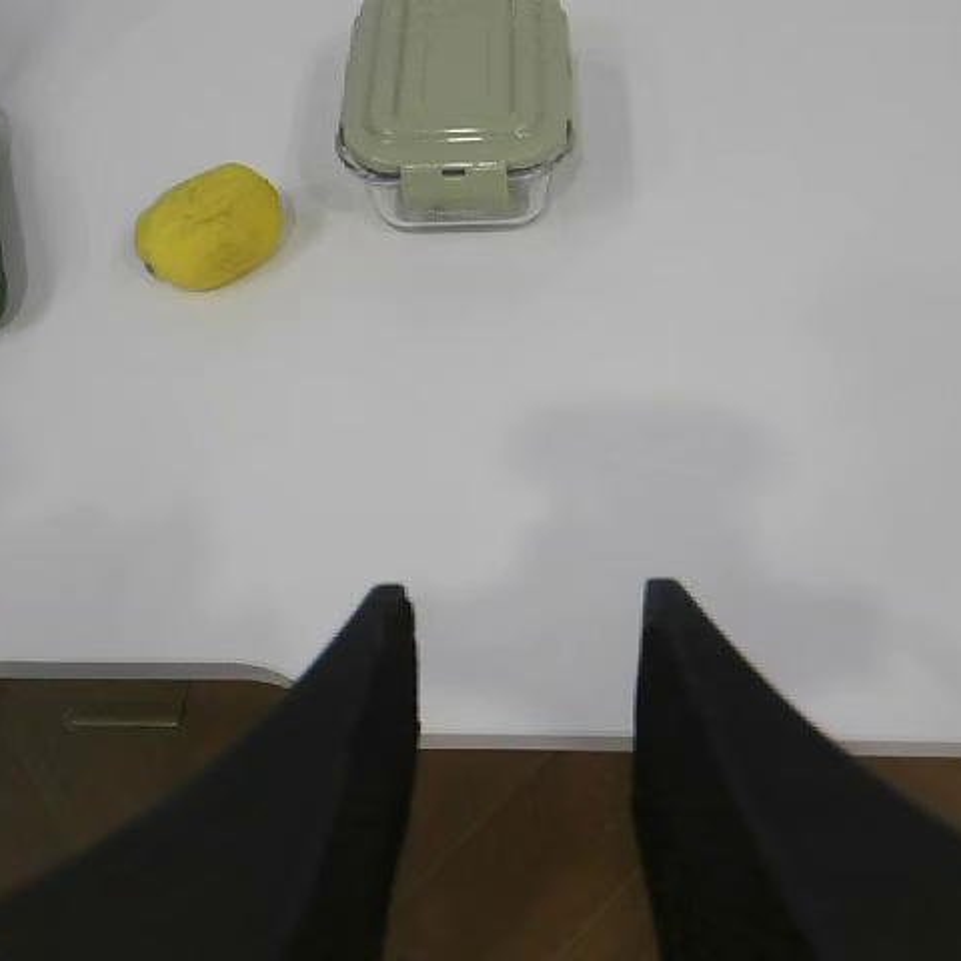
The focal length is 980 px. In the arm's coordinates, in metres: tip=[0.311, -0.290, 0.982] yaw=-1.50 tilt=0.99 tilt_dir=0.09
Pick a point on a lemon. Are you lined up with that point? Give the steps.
Lemon: at (211, 229)
Going straight down, the gripper lands at: (535, 900)
Offset right in the picture ≈ -0.134 m
Offset up in the picture ≈ 0.269 m
Picture right, in the arm's axes = (cos(yaw), sin(yaw)) = (cos(-1.50), sin(-1.50)) = (0.071, -0.997)
Picture up, in the arm's axes = (-sin(yaw), cos(yaw)) = (0.997, 0.071)
Move = offset right × picture right + offset up × picture up = -0.134 × (0.071, -0.997) + 0.269 × (0.997, 0.071) = (0.259, 0.153) m
Goal = tip + move = (0.311, -0.290) + (0.259, 0.153) = (0.570, -0.137) m
Length of the move = √(0.259² + 0.153²) = 0.301 m
Lined up (within 0.02 m)? 0.301 ≥ 0.02, so no
